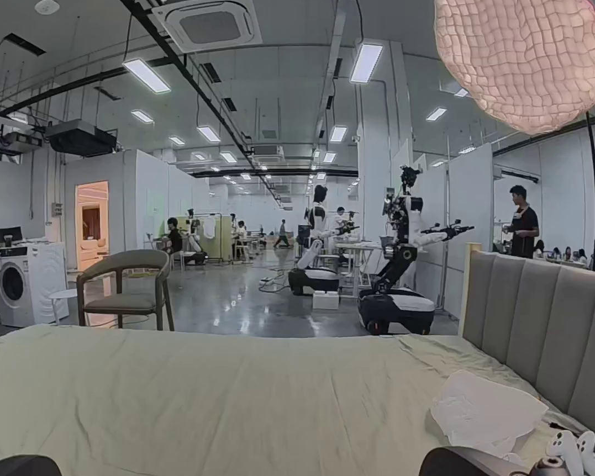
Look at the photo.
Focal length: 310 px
> Find the distance between point (32, 143) and the camera. Measure in metres. Use a full sentence.
Point (32, 143) appears at a camera distance of 5.77 metres.
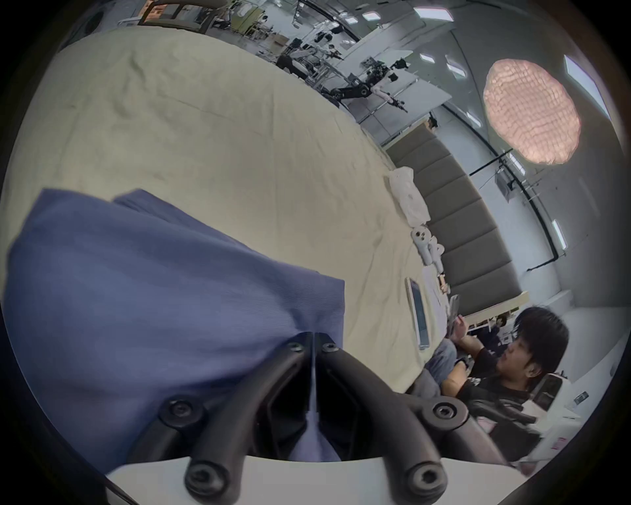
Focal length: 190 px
> Find the distance between point (240, 354) and the camera. Measure in metres. Use a full sentence.
Point (240, 354) appears at a camera distance of 0.10 metres.
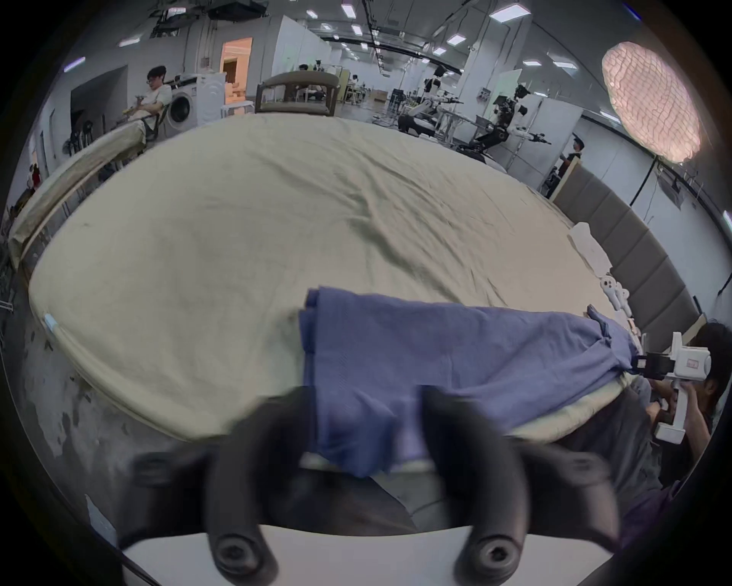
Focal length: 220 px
> Find the distance between point (361, 244) and the camera. Measure in metres. Use a full sentence.
Point (361, 244) appears at a camera distance of 0.24 metres.
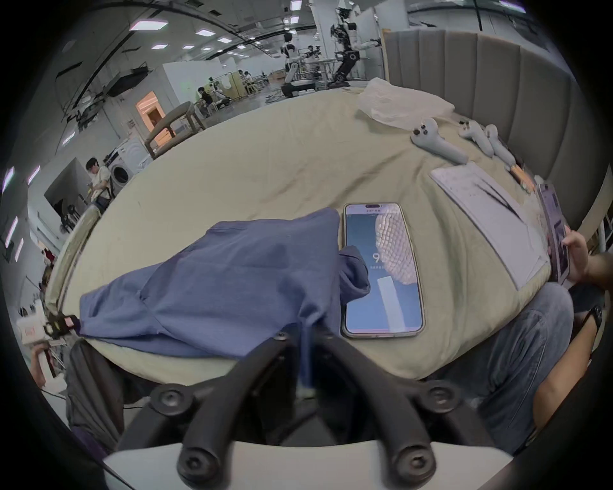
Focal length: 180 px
> Find the distance between point (378, 265) and the camera. Measure in metres. Use a full sentence.
Point (378, 265) appears at a camera distance of 0.17 metres.
